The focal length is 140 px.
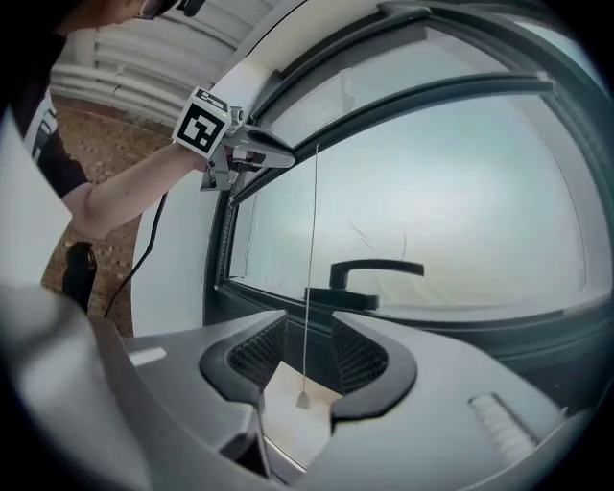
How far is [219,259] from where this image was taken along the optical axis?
1.365 ft

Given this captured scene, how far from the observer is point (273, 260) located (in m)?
0.36

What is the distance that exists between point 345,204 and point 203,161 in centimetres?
25.2

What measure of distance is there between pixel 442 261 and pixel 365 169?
19.1cm

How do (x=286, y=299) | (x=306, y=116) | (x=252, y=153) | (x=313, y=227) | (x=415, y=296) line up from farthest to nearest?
(x=306, y=116) > (x=313, y=227) > (x=286, y=299) > (x=252, y=153) > (x=415, y=296)

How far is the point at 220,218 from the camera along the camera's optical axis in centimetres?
45.4

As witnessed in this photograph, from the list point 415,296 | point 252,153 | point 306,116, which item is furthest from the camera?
point 306,116

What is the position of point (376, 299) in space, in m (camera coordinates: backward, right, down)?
(-0.161, 0.082, 0.073)

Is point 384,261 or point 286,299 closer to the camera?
point 384,261

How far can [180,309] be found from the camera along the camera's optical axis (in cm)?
35.2

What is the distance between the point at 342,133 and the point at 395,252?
0.19 metres

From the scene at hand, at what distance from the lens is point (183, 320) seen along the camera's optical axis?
1.151 feet

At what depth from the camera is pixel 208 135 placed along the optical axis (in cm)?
13.1

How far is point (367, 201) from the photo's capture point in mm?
222

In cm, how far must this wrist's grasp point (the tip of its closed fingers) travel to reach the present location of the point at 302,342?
11.2

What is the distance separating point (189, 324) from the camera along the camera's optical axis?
363mm

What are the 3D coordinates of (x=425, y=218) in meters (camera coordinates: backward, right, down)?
(-0.161, 0.154, -0.029)

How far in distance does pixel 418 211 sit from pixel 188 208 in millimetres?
609

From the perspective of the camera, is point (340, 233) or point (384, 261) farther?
point (340, 233)

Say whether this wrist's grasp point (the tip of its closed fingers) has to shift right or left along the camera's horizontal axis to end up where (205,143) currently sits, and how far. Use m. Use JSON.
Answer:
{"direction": "left", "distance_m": 0.121}

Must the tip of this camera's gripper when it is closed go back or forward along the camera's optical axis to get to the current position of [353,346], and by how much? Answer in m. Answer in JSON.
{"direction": "back", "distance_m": 0.030}

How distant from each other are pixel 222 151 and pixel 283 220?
221mm

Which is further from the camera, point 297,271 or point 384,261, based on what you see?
point 297,271

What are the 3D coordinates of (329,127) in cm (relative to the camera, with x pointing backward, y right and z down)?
(-19.6, 3.2, -18.1)

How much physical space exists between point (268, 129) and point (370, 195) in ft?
2.09

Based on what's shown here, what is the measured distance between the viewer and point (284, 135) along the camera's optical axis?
0.47 m

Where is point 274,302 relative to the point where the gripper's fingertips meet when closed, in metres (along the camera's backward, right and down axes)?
(-0.122, -0.051, 0.052)
